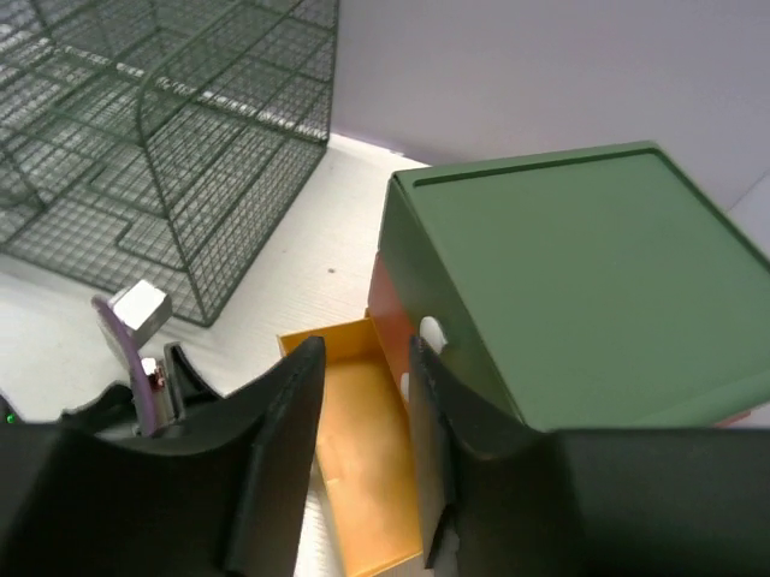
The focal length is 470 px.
If the two vertical halves of the frame changed places, would the part of the box at pixel (x=566, y=277) be found to the left of the centre line?
A. yes B. no
A. yes
Would the box at pixel (x=566, y=277) be on the right or left hand side of a person looking over the camera's shoulder?
A. right B. left
A. right
